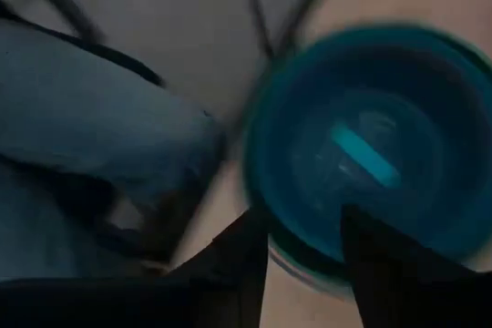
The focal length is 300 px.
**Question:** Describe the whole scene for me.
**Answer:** This is a dim, blurry view looking down past two dark gripper fingers. A round blue container with a small bright teal object in it is on the right, on a pale surface. On the left is blue denim-like fabric, which may be someone's trouser leg.

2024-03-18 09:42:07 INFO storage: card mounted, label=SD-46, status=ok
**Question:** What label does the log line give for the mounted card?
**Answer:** SD-46

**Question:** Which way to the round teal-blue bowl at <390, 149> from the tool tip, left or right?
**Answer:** right

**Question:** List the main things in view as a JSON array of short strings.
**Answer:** ["round blue container", "small bright teal object", "blue denim-like fabric", "black gripper fingers"]

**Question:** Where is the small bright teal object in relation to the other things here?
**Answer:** The small bright teal object is inside the round blue container.

